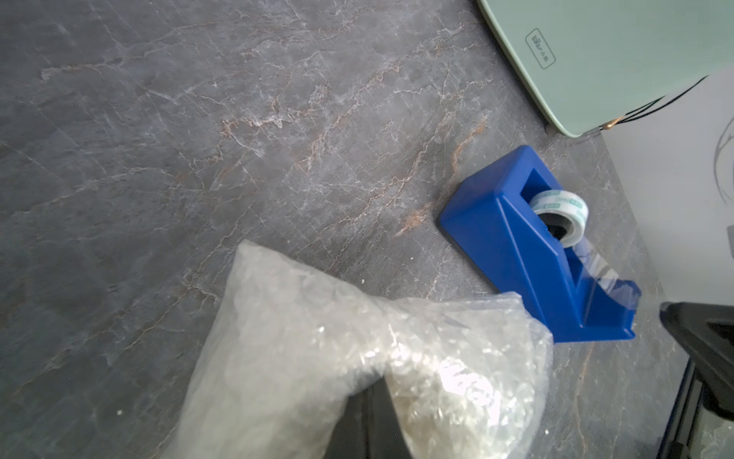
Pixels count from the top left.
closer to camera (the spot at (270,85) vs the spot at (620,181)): The spot at (270,85)
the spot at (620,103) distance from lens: 10.3 inches
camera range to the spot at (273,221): 6.3 inches
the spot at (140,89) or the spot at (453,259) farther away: The spot at (453,259)
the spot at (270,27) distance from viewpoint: 7.1 inches
